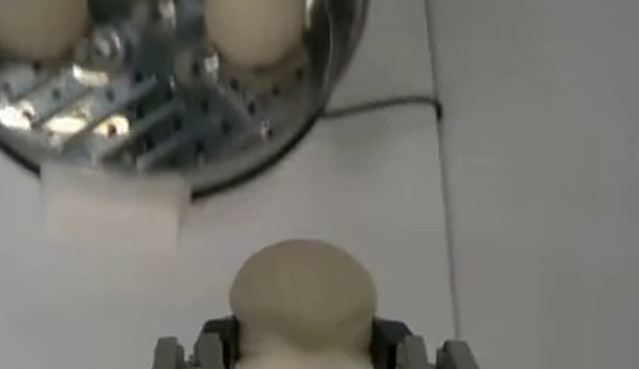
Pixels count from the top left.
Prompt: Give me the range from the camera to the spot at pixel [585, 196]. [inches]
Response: Approximately 23.4 inches.

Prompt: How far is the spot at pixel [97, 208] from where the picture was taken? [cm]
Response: Somewhere near 26.3 centimeters.

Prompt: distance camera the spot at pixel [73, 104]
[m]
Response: Close to 0.335 meters.

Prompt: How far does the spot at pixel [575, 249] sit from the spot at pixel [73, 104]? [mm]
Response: Straight line: 542 millimeters.

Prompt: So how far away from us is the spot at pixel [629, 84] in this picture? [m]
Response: Approximately 0.660 meters.

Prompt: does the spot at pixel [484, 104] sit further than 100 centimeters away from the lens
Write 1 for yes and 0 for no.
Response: 0

